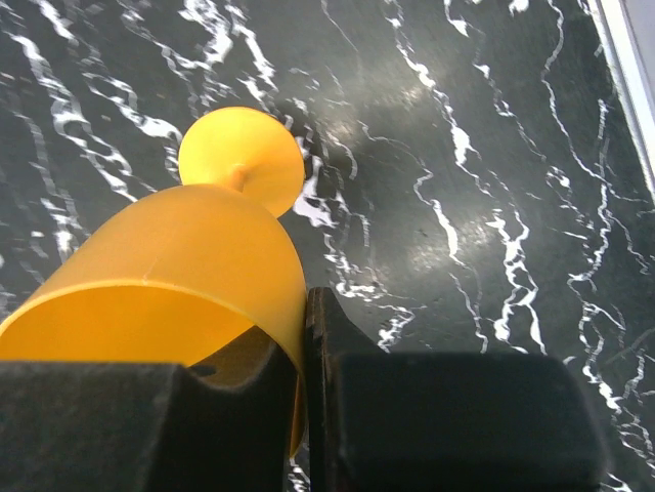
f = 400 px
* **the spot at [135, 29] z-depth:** 30 cm
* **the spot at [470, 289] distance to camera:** 34 cm
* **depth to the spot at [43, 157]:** 34 cm
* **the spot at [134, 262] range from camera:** 9 cm
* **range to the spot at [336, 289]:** 35 cm
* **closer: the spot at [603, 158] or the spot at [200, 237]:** The spot at [200, 237]
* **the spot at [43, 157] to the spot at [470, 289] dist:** 38 cm
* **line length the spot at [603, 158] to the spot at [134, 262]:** 33 cm
